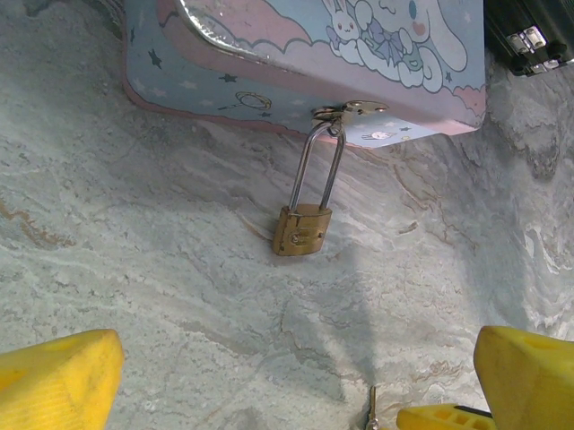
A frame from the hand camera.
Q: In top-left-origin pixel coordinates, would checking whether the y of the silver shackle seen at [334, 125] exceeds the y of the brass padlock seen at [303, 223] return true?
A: no
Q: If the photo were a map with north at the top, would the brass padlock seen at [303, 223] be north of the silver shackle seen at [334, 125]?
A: no
